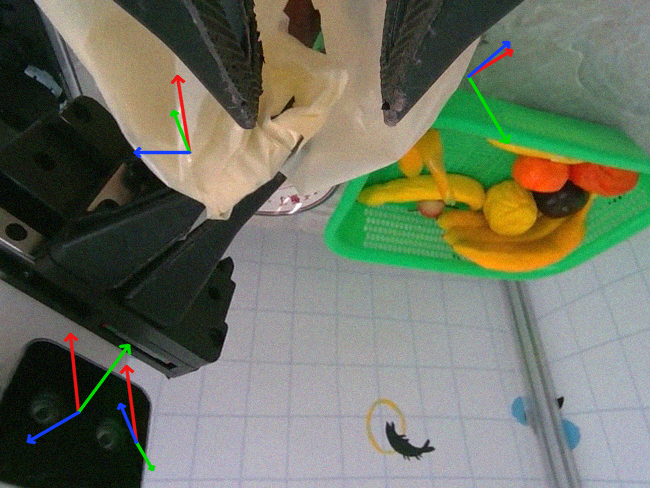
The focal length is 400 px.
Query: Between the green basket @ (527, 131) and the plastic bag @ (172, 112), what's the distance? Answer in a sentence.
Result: The vector from the green basket @ (527, 131) to the plastic bag @ (172, 112) has a length of 343mm.
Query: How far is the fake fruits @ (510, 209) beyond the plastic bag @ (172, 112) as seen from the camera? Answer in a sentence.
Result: The camera's distance to the fake fruits @ (510, 209) is greater than its distance to the plastic bag @ (172, 112) by 418mm.
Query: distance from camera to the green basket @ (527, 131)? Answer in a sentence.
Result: The distance from the camera to the green basket @ (527, 131) is 355mm.
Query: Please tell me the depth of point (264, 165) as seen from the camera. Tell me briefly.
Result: Looking through the camera, point (264, 165) is about 109mm away.
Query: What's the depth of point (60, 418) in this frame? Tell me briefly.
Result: Point (60, 418) sits 103mm from the camera.
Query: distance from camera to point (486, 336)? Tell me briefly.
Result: Point (486, 336) sits 752mm from the camera.
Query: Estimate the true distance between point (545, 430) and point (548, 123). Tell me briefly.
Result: The 3D distance between point (545, 430) and point (548, 123) comes to 527mm.
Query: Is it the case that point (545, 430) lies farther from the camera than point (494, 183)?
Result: Yes.
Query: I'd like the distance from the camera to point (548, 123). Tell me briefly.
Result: Measured from the camera, point (548, 123) is 415mm away.
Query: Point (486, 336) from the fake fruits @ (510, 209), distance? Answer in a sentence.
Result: The vector from point (486, 336) to the fake fruits @ (510, 209) has a length of 327mm.
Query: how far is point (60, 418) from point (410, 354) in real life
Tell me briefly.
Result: The 3D distance between point (410, 354) and point (60, 418) comes to 654mm.
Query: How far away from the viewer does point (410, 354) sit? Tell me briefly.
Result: From the viewpoint of this photo, point (410, 354) is 701mm away.
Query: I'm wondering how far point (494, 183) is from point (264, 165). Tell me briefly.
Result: The straight-line distance between point (264, 165) and point (494, 183) is 510mm.
